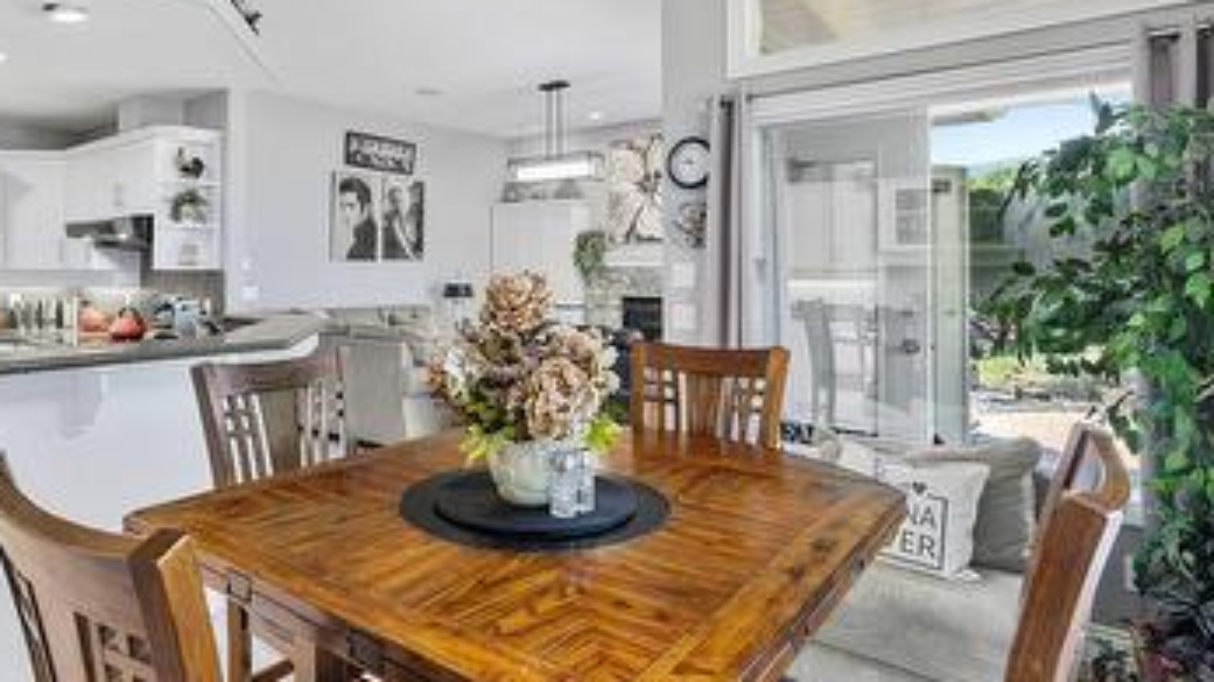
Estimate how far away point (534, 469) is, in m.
1.460
